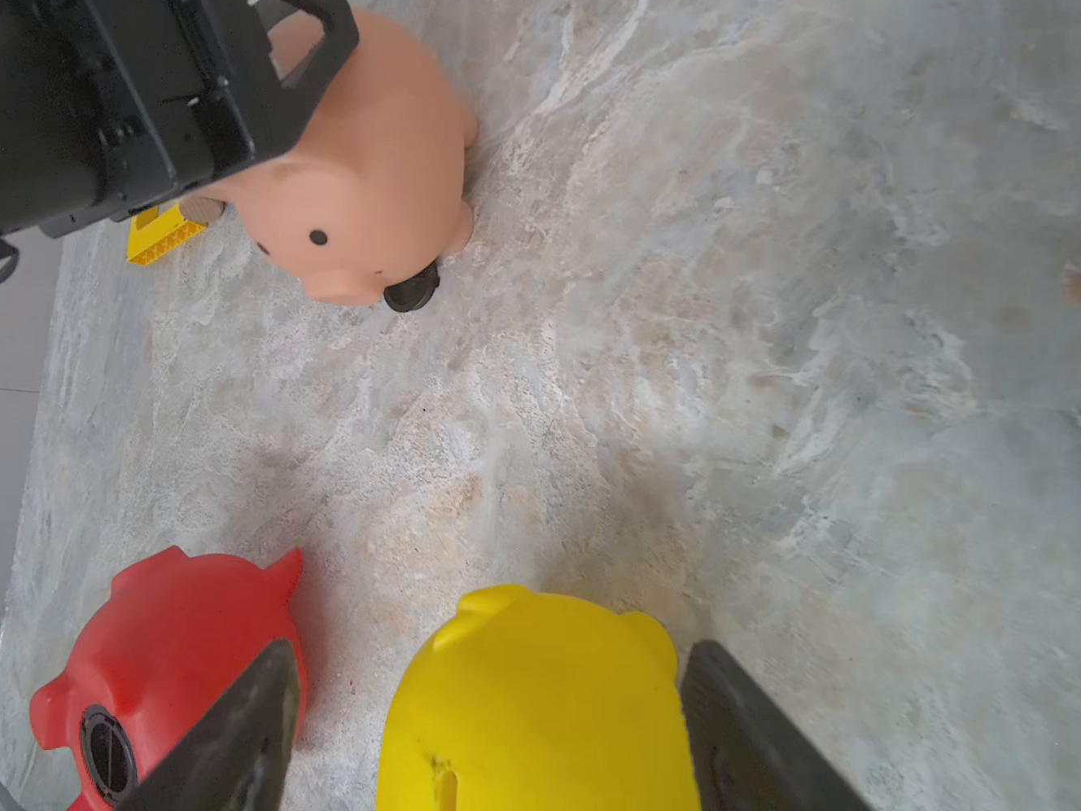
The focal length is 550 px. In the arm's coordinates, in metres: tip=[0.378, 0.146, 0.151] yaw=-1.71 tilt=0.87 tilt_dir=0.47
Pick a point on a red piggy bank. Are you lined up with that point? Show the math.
Red piggy bank: pixel (190, 615)
Where the gripper would land if it went straight down: (694, 567)
Offset right in the image ≈ -0.214 m
Offset up in the image ≈ -0.031 m
Image right, in the arm's axes = (cos(yaw), sin(yaw)) = (cos(-1.71), sin(-1.71)) = (-0.139, -0.990)
Image up, in the arm's axes = (-sin(yaw), cos(yaw)) = (0.990, -0.139)
Move = offset right · image right + offset up · image up = -0.214 · (-0.139, -0.990) + (-0.031) · (0.990, -0.139) = (-0.001, 0.216) m
Goal = tip + move = (0.378, 0.146) + (-0.001, 0.216) = (0.377, 0.362) m
Length of the move = √((-0.001)² + 0.216²) = 0.216 m
Lined up (within 0.02 m)? 0.216 ≥ 0.02, so no
